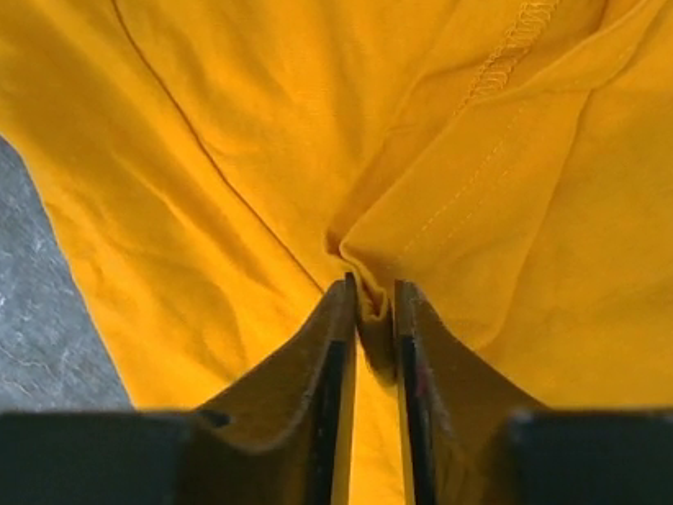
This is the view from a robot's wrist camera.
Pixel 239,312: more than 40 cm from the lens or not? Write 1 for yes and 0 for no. 0
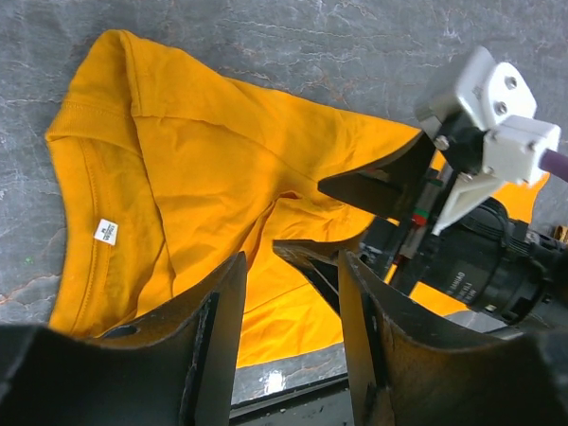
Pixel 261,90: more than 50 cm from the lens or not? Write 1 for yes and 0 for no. 0
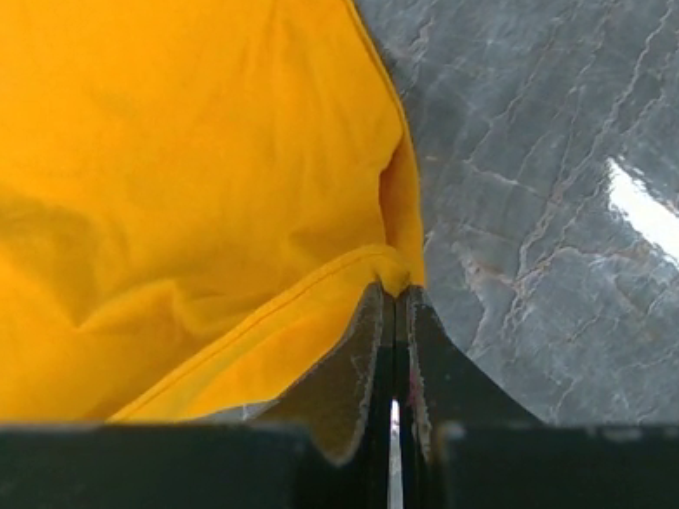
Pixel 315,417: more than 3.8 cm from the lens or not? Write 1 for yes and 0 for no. 1
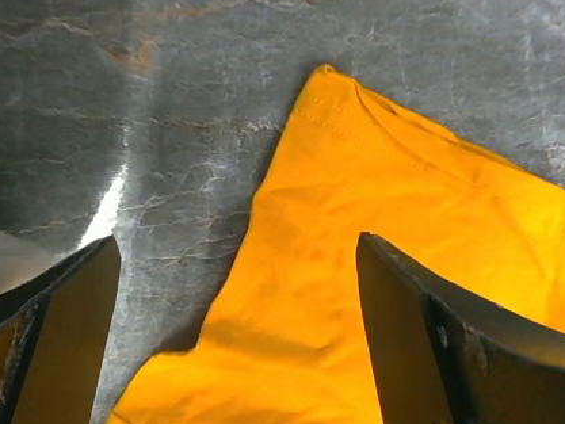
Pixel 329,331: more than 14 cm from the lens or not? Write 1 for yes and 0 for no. 1
